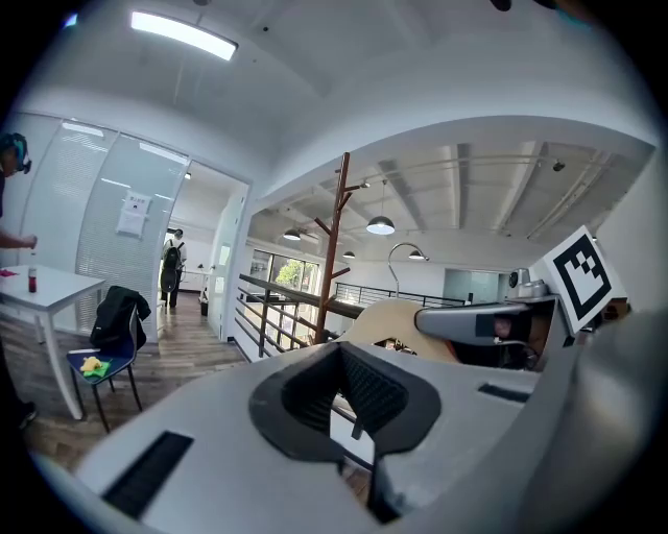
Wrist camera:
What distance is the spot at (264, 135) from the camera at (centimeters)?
209.8 centimeters, roughly.
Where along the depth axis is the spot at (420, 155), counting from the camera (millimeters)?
I'd estimate 2687 millimeters.
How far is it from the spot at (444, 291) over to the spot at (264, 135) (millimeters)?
They're about 7648 millimeters apart.
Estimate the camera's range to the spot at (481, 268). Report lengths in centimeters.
Estimated at 479.1 centimeters.
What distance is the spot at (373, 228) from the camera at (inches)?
Roughly 115.4 inches from the viewpoint.
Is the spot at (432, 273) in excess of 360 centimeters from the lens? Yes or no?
Yes
